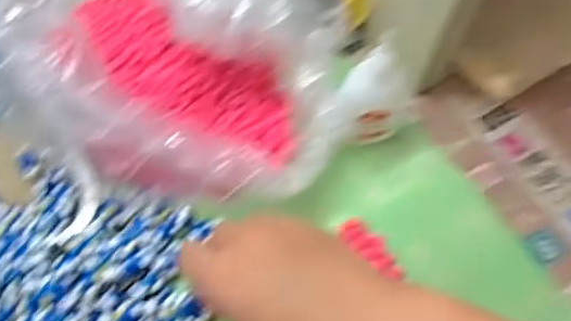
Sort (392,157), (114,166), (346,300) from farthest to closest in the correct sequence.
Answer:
1. (392,157)
2. (114,166)
3. (346,300)

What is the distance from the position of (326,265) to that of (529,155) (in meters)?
0.21

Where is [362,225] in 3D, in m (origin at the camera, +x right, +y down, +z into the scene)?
(0.047, 0.041, 0.387)

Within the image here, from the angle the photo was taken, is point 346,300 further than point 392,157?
No

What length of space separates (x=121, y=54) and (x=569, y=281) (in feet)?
1.05

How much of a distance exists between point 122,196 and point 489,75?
255 millimetres

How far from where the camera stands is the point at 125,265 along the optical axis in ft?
1.13

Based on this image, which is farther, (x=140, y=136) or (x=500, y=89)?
(x=500, y=89)

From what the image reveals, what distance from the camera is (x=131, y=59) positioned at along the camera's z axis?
41.1cm

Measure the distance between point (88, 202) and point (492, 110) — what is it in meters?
0.28

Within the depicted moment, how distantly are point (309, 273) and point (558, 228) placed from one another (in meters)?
0.21

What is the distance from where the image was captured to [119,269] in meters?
0.34

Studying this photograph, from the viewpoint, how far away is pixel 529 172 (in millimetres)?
410

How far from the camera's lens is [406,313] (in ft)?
0.84

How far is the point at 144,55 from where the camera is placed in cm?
41.3

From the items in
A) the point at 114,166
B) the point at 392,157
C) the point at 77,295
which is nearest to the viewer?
the point at 77,295

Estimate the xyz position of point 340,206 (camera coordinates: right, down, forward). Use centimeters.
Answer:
(3.4, 2.9, 39.1)

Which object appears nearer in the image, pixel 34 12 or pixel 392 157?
pixel 34 12

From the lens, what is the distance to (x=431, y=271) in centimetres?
37.8

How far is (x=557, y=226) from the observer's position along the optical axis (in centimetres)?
39.4

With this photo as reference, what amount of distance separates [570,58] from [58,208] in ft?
1.18

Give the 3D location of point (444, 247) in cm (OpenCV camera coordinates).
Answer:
(9.7, 5.4, 38.5)

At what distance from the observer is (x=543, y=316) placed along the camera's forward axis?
1.196 ft
